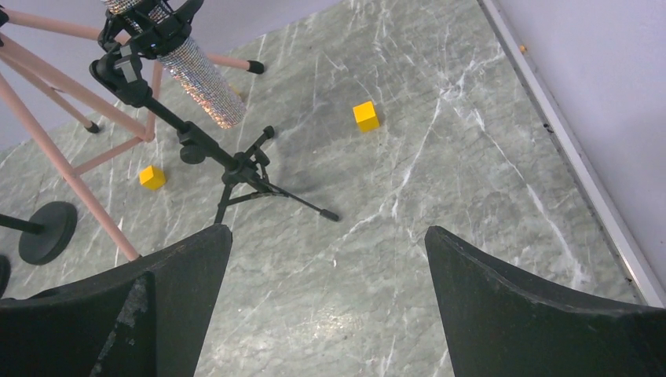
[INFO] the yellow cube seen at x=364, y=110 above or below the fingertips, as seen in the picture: above
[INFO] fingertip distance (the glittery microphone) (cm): 25.6
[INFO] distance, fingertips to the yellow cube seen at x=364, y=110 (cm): 30.3
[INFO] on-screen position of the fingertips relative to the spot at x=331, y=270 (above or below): above
